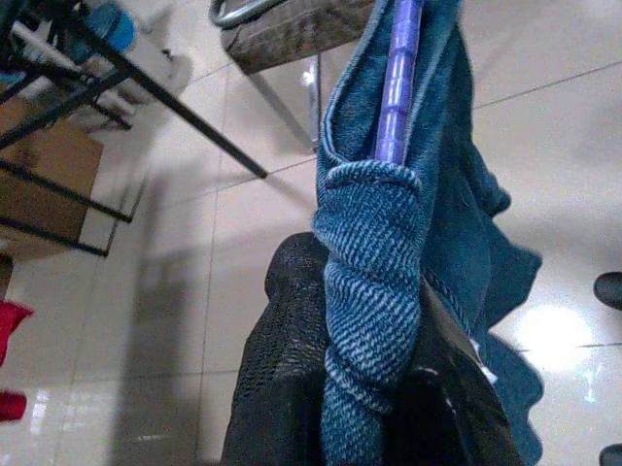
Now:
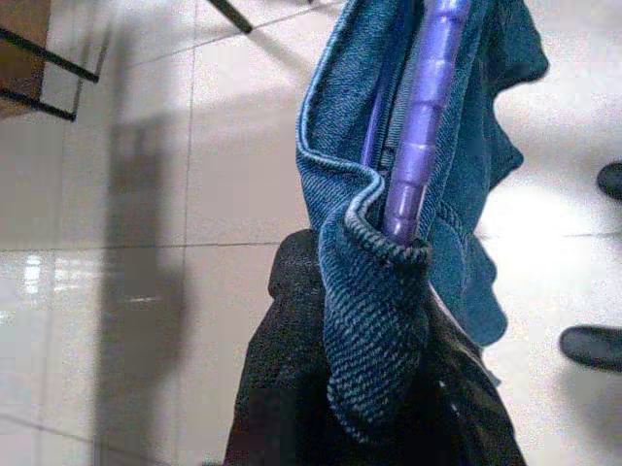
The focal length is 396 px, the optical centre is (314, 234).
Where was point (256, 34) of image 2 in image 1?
[270, 178]
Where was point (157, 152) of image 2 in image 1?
[181, 283]
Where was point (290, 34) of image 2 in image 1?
[299, 178]
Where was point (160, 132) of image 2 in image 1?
[184, 264]
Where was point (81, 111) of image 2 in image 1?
[113, 248]
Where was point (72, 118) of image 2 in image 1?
[105, 255]
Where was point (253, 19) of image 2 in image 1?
[268, 167]
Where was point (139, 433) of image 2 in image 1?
out of view
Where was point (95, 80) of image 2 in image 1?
[129, 221]
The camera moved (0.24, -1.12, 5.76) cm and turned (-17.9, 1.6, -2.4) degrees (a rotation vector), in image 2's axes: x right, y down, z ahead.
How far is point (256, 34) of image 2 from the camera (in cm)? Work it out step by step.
Same point in image 1: (270, 178)
Lens distortion: small
Corrected for the turn = (270, 178) rotated by (17.9, -1.6, 2.4) degrees = (259, 38)
Disparity in y = 38 - 34 = 4 px, too small to triangulate
Depth ≈ 96.8 cm
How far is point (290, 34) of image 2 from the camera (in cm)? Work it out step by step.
Same point in image 1: (299, 178)
Lens distortion: small
Corrected for the turn = (299, 178) rotated by (17.9, -1.6, 2.4) degrees = (291, 40)
Disparity in y = 40 - 34 = 6 px, too small to triangulate
Depth ≈ 93.0 cm
